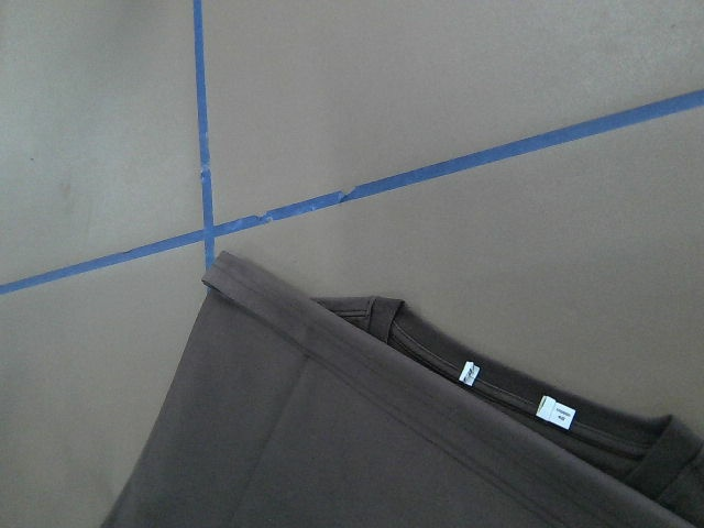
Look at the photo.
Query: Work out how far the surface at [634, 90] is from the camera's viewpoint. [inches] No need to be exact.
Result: 13
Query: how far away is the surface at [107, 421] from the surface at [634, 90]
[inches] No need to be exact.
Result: 19
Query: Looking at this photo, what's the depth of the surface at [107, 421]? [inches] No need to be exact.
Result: 17
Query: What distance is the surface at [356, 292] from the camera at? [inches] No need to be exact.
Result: 15
